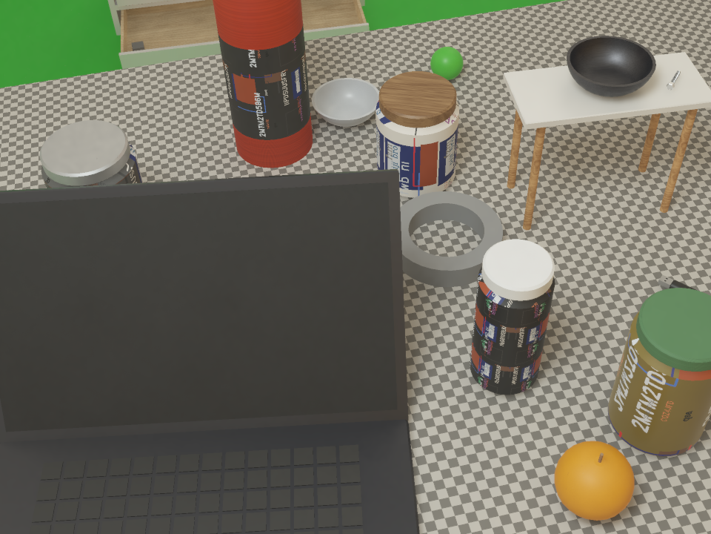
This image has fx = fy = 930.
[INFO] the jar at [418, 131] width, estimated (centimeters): 8
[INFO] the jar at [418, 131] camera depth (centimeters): 93
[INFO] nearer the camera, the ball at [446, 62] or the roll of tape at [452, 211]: roll of tape
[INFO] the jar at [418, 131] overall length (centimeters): 13
